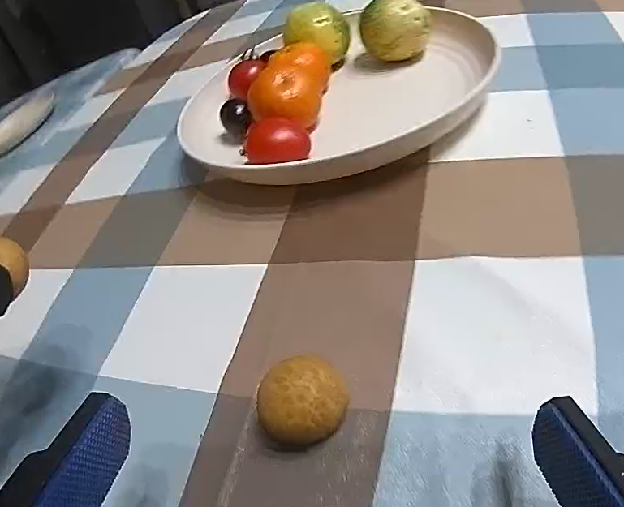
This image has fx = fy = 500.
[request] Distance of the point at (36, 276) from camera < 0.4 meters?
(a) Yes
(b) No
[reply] a
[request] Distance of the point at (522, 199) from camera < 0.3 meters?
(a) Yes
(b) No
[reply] a
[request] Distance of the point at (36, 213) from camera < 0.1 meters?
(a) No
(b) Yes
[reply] a
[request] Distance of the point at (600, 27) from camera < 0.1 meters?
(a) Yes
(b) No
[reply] b
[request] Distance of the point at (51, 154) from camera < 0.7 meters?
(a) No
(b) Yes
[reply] b
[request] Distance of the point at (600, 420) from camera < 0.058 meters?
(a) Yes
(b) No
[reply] b
